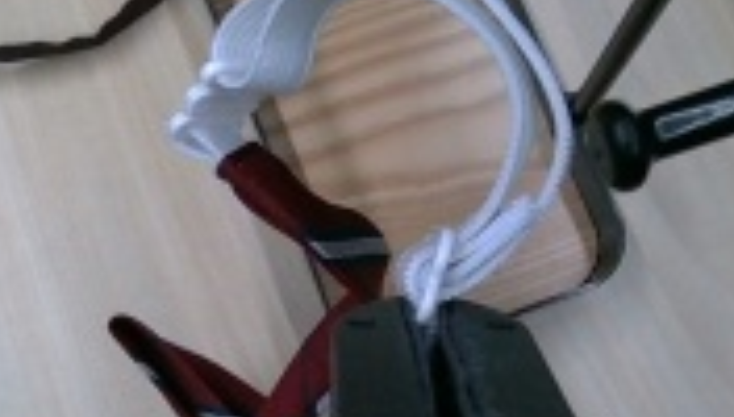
camera depth of the spot at pixel (114, 14) ... 32.8 centimetres
camera depth of the spot at pixel (510, 281) ... 30.1 centimetres
camera depth of the spot at pixel (540, 27) ... 33.7 centimetres
camera depth of the spot at pixel (231, 206) ... 31.5 centimetres
camera depth of the spot at pixel (419, 22) ... 32.1 centimetres
